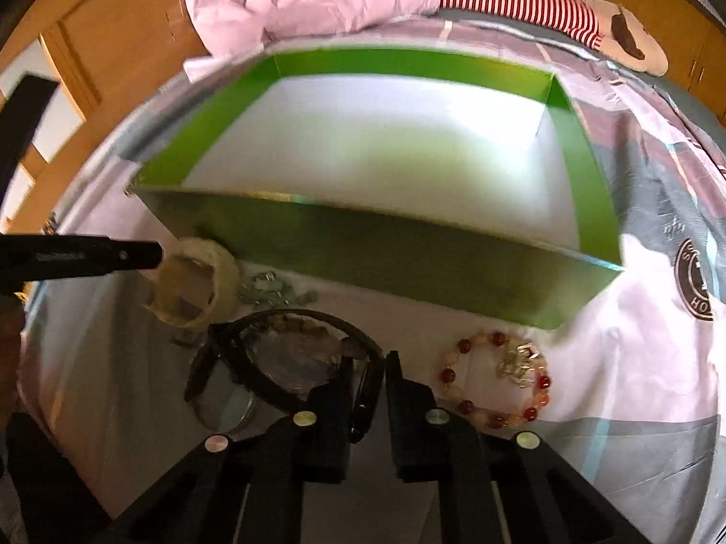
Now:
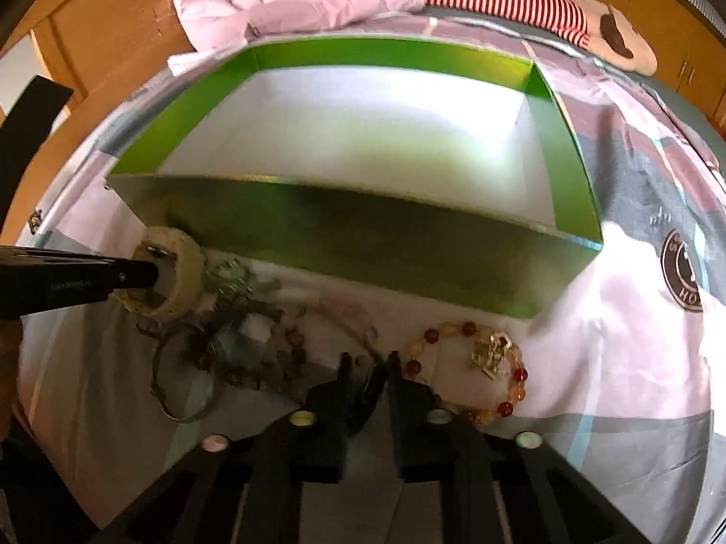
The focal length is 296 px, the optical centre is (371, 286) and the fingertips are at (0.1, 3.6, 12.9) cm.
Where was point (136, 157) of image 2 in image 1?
[160, 169]
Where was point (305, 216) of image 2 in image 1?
[334, 234]
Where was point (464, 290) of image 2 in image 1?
[492, 303]
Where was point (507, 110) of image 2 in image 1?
[527, 121]
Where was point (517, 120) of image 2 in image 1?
[537, 131]
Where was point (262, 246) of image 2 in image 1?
[297, 260]
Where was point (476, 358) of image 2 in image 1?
[504, 367]
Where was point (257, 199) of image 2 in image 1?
[286, 216]
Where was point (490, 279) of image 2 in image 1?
[515, 293]
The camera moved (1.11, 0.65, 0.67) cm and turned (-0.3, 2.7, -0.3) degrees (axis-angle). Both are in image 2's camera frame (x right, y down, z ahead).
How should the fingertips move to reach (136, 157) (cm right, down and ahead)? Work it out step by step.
Same point in image 1: (160, 169)
Lens distortion: too large to triangulate
Depth by eye ≈ 14.6 cm
Right of the camera ≈ -16.8 cm
Down from the camera ≈ -9.2 cm
Offset = (right, down, depth) − fingertips = (-16.8, -9.2, 14.6) − (0.1, 3.6, 12.9) = (-16.9, -12.8, 1.7) cm
Between the fingers? no
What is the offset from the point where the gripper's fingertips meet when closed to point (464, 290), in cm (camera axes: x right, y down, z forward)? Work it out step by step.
Same point in image 1: (492, 303)
Lens distortion: too large to triangulate
Depth by eye ≈ 13.7 cm
Right of the camera = (x − centre x) × depth ÷ focal length = (464 − 371) × 13.7 ÷ 296 = 4.3 cm
Down from the camera = (y − centre y) × depth ÷ focal length = (290 − 286) × 13.7 ÷ 296 = 0.2 cm
Offset = (right, down, depth) − fingertips = (4.3, 0.2, 13.7) − (0.1, 3.6, 12.9) = (4.2, -3.4, 0.8) cm
Between the fingers? no
